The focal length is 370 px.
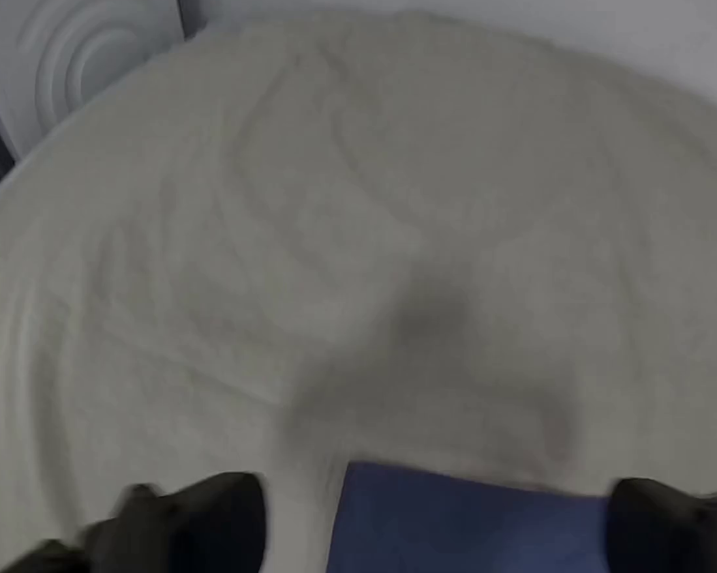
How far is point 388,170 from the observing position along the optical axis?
29.0 centimetres

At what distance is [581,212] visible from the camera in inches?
9.85

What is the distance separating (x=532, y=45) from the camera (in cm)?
54.2

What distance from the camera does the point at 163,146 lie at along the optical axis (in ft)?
1.171

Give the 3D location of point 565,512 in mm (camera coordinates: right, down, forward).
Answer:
(92, 107, 133)

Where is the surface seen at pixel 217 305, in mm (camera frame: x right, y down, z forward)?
(-88, 11, 224)

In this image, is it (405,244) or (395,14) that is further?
(395,14)

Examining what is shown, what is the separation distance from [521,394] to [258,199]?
230mm

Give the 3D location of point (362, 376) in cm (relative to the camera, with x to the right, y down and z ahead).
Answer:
(0.1, 4.6, 18.9)

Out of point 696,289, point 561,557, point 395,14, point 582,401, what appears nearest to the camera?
point 561,557

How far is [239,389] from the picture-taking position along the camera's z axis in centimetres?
19.1

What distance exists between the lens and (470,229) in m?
0.244

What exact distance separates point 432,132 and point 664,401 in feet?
0.961

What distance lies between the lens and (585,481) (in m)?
0.140

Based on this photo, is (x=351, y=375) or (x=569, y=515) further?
(x=351, y=375)

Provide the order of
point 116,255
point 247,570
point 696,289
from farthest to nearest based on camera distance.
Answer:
1. point 116,255
2. point 696,289
3. point 247,570

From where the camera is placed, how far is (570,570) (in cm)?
11.6

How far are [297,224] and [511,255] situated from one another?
148 millimetres

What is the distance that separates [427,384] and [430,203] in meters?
0.138

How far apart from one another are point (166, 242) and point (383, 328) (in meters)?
0.182

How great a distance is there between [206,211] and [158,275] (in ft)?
0.210

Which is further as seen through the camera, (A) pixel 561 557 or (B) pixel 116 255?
(B) pixel 116 255

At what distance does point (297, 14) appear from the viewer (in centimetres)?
69.4
